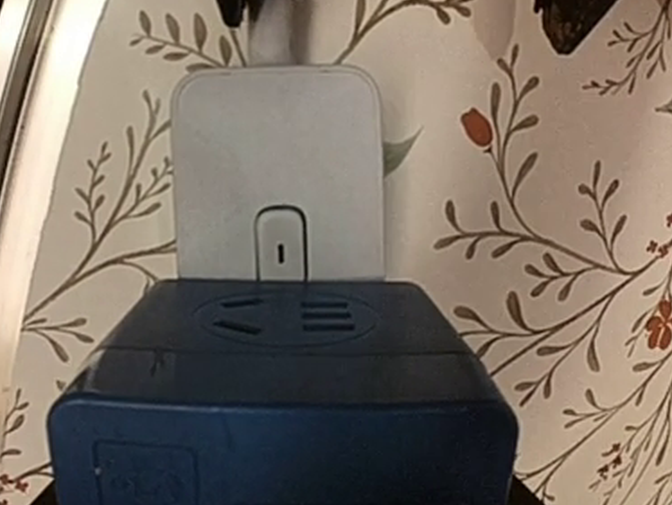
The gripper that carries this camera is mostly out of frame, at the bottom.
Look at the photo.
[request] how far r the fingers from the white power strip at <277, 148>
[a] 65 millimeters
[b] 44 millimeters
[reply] a
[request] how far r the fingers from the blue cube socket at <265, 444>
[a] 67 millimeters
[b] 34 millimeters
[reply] b
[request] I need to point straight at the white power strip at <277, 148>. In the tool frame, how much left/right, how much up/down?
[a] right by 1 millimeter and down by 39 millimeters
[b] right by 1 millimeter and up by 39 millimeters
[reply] b
